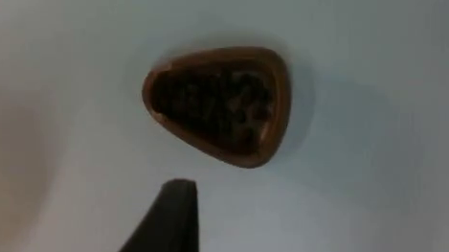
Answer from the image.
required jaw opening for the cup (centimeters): 9
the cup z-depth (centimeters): 38
